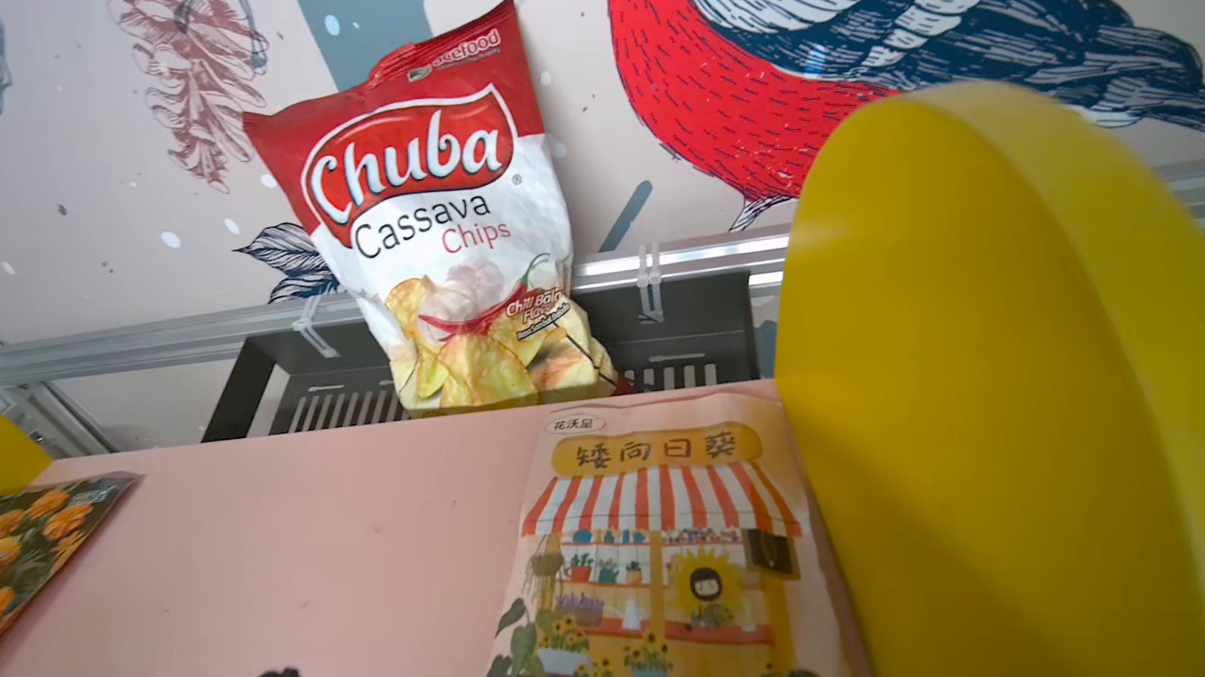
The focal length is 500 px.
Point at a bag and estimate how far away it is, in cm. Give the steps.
Position in the image: (408, 164)
Endpoints: (327, 260), (561, 195)
Size in the image = √((561 − 327)² + (260 − 195)²) = 243 px
True size ≈ 15.6 cm
Distance from the camera = focal length × true size ÷ size in the image = 500 × 15.6 ÷ 243 = 32.1 cm
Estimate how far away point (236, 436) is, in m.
0.40
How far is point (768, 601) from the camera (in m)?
0.16
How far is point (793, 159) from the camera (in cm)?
33.1
